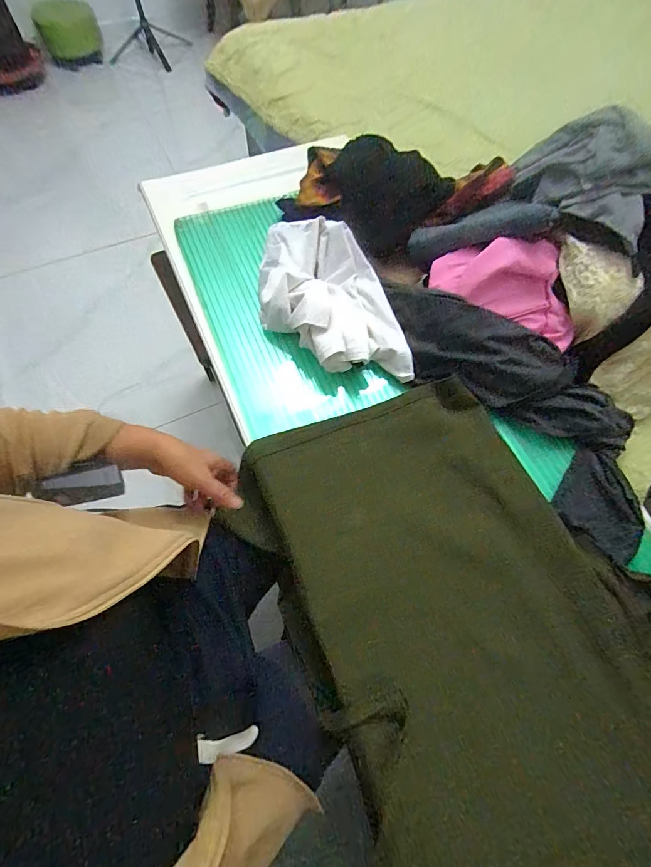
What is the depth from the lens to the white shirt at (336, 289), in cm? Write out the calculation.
Edges: (321, 216), (395, 378)
Real size across the line of sight ≈ 26.1 cm
Size in the image = sqrt((395 - 321)^2 + (378 - 216)^2) = 178 px
Focal length ≈ 390 px
Depth = focal length * real size / size in the image = 390 * 26.1 / 178 = 57.2 cm
